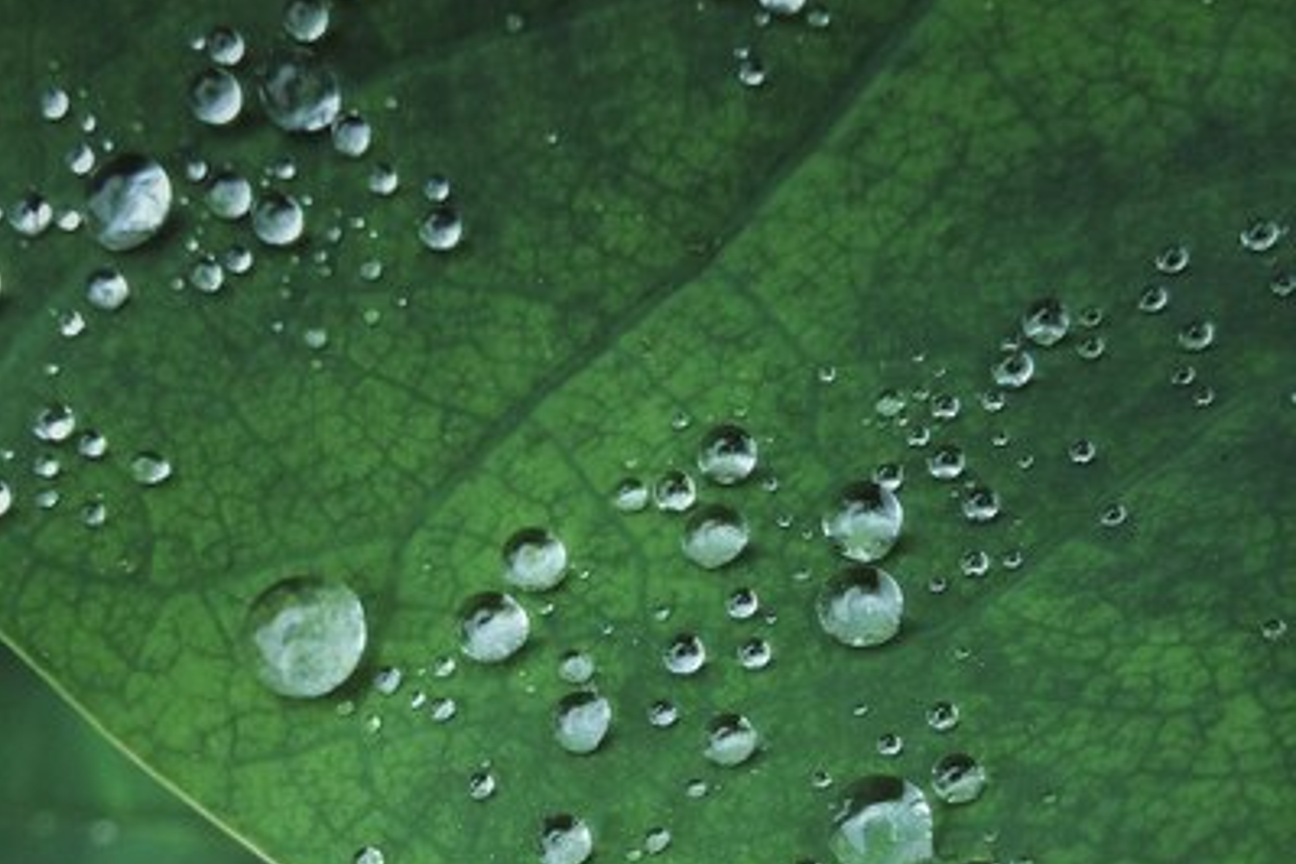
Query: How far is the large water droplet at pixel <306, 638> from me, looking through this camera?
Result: 35.7 cm
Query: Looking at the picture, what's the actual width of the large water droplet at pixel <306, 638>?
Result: 1.1 cm
